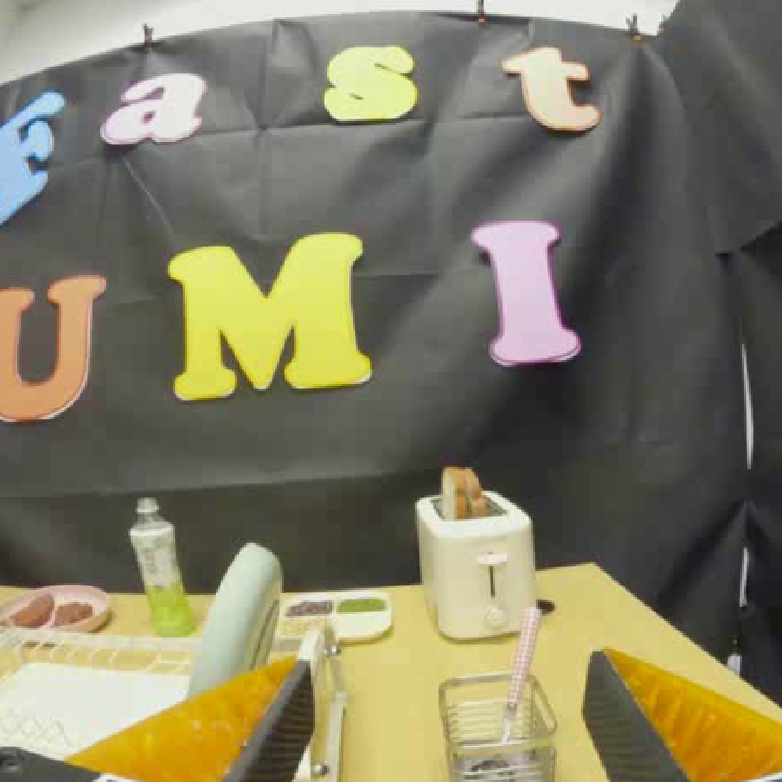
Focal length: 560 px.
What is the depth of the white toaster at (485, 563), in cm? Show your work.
Actual size ≈ 12.6 cm
Edges: (421, 568), (531, 561)
Size in pixels = sqrt((531 - 421)^2 + (568 - 561)^2) = 110 px
Distance from the camera = focal length * actual size / size in pixels = 560 * 12.6 / 110 = 64.1 cm
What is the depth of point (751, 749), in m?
0.081
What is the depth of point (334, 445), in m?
0.901
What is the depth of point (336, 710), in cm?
45.0
